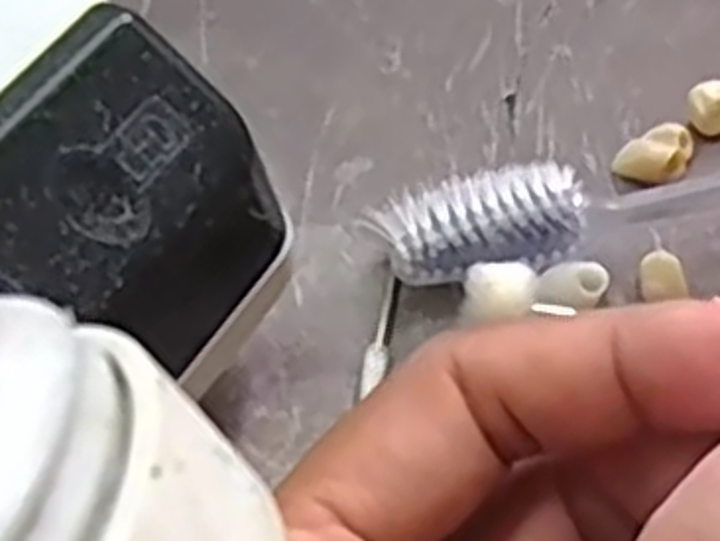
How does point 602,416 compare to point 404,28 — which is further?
point 404,28

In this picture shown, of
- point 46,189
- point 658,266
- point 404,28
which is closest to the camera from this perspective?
point 46,189

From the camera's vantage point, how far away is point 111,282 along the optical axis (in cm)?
17.3

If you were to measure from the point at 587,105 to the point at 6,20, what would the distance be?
116 mm

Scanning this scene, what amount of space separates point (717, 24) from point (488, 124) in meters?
0.055

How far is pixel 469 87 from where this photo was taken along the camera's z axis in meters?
0.252

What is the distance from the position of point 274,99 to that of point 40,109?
9.3 centimetres

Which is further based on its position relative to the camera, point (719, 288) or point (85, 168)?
point (719, 288)

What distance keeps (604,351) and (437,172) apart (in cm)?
10.6

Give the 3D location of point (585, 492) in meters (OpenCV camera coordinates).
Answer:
(0.028, 0.028, 0.152)

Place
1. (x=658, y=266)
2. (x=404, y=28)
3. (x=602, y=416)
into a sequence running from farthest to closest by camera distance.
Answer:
(x=404, y=28), (x=658, y=266), (x=602, y=416)

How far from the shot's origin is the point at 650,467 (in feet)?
0.486

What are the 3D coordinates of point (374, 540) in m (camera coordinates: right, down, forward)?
(0.002, 0.031, 0.141)

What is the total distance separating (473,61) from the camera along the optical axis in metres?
0.256

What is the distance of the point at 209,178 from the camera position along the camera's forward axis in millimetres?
181

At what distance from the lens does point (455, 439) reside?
0.471 ft

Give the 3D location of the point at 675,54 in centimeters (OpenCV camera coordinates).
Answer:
(6.5, -4.5, 25.0)

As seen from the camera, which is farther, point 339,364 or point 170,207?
point 339,364

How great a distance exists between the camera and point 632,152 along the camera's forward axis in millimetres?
231

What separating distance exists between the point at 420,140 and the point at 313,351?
0.052 m

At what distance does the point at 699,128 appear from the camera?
0.770 ft

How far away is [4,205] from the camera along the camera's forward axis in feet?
0.548

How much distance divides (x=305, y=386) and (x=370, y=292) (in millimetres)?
22
